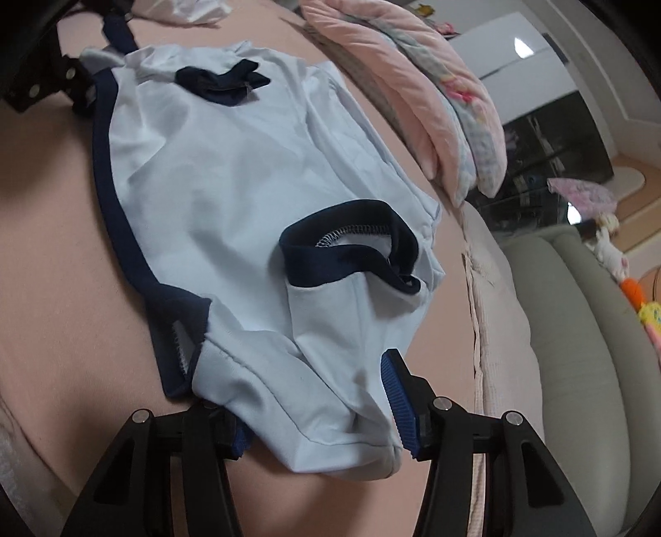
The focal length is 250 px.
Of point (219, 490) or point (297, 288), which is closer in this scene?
point (219, 490)

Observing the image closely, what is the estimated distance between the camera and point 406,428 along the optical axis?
7.2cm

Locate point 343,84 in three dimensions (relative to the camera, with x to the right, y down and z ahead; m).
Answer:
(0.022, -0.330, 0.320)

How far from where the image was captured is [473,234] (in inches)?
28.66

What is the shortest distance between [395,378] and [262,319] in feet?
0.183

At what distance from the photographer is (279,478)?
86 millimetres

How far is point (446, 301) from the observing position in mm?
338

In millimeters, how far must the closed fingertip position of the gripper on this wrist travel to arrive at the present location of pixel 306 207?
82

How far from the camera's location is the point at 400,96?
54.2 cm

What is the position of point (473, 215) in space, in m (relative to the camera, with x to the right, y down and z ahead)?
(0.586, -0.295, 0.897)

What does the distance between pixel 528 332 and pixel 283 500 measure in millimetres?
841

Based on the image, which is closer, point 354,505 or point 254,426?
point 254,426

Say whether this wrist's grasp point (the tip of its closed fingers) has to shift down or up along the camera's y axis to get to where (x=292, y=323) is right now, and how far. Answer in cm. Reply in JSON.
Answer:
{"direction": "up", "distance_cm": 2.2}

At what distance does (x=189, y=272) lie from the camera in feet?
0.267

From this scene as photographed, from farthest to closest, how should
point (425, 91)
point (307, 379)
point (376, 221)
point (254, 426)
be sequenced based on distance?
1. point (425, 91)
2. point (376, 221)
3. point (307, 379)
4. point (254, 426)

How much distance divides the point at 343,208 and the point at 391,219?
0.025m

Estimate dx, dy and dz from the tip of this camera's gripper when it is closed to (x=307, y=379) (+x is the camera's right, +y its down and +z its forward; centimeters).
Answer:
(-0.9, -0.2, -3.8)

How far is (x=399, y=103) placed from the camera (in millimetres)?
560

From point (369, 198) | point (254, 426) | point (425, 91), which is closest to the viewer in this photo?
point (254, 426)

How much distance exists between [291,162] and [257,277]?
0.094m

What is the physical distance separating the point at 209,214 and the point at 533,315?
1055 millimetres

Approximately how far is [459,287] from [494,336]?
0.114 meters

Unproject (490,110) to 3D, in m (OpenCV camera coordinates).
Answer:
(0.462, -0.510, 0.493)

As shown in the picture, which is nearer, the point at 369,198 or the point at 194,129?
the point at 194,129

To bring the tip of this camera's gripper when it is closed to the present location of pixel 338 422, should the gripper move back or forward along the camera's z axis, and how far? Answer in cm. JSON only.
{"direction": "back", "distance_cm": 3.5}

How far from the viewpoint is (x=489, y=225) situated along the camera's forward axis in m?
1.858

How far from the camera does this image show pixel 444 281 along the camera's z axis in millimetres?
363
